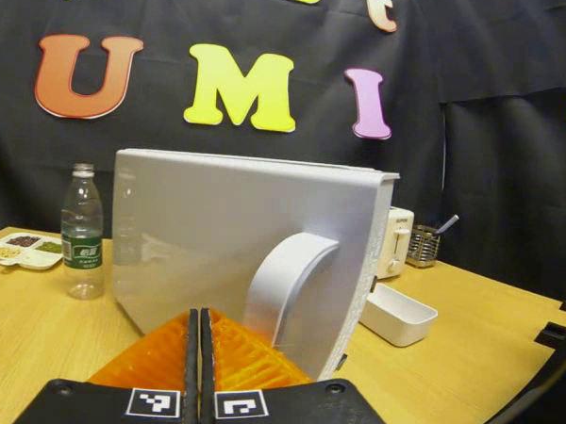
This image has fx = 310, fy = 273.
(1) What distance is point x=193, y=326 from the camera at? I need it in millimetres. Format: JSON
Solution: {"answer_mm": 120}
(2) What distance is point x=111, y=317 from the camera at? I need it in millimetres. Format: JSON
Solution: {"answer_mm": 322}
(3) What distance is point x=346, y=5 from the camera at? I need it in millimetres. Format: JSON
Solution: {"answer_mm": 893}
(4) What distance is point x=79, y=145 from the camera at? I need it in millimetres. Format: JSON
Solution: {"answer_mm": 619}
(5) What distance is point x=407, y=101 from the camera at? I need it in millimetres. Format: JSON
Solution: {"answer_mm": 1028}
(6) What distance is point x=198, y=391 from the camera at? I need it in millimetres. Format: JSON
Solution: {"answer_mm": 77}
